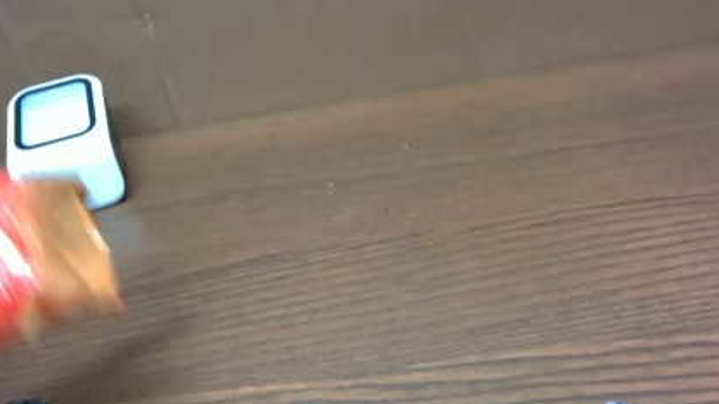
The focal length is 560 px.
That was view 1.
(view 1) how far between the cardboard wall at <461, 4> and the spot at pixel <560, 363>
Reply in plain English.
~40.5 centimetres

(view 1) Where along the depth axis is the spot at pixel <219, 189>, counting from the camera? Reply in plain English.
Roughly 50.3 centimetres.

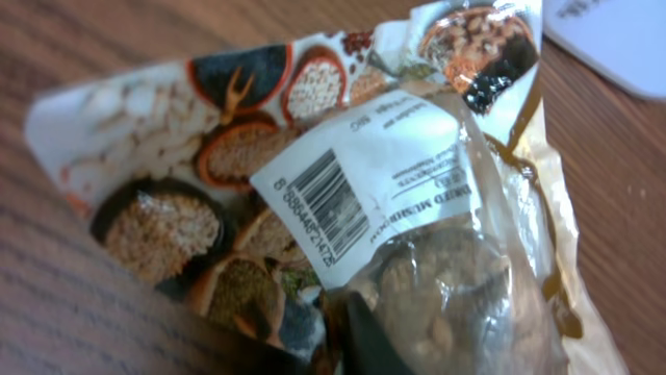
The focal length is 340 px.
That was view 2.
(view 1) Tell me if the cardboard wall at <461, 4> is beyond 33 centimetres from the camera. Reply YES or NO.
YES.

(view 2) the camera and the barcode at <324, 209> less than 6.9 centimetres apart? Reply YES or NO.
NO.

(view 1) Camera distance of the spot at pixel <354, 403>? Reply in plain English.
Close to 29.5 centimetres.

